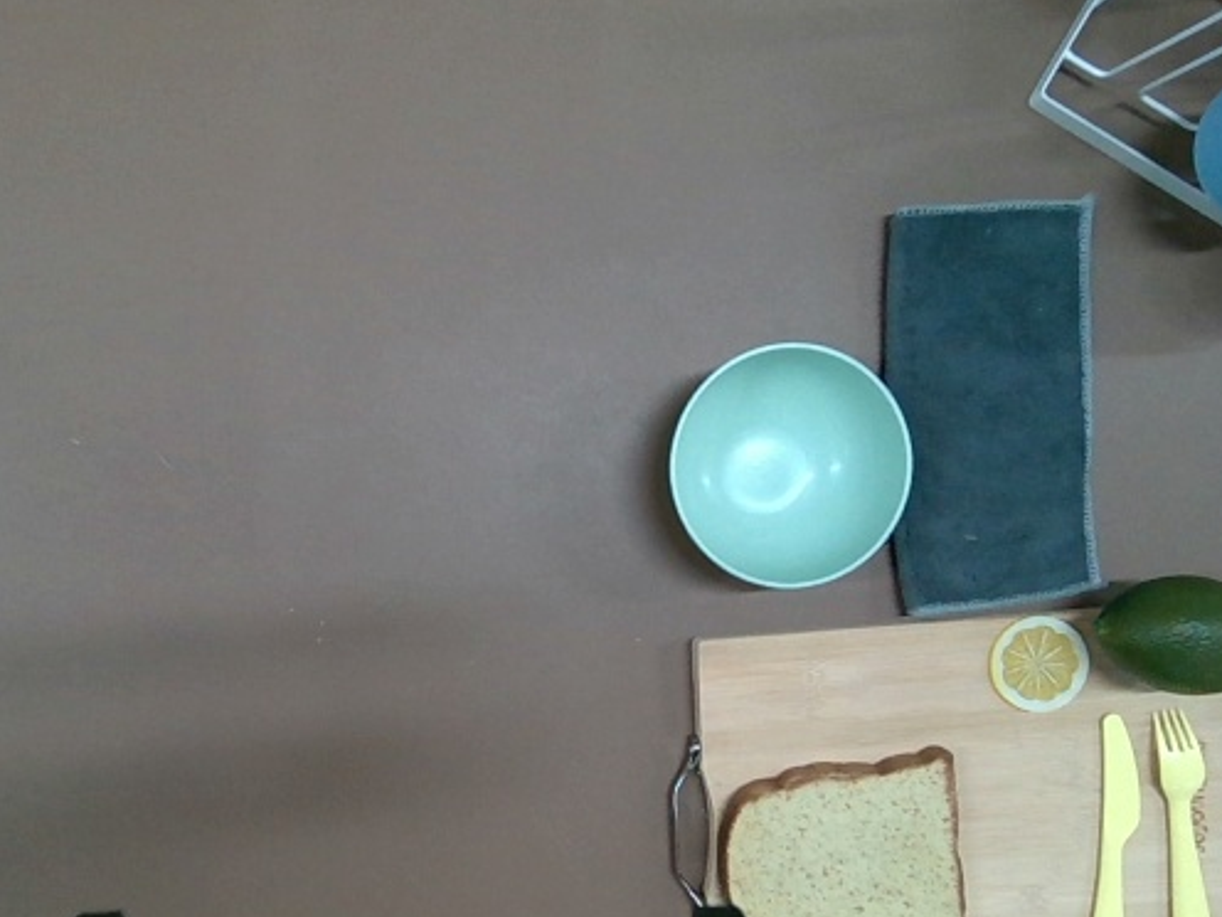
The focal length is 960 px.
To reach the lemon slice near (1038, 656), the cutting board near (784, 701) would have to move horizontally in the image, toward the right.
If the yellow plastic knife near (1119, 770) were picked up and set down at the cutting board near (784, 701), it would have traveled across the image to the left.
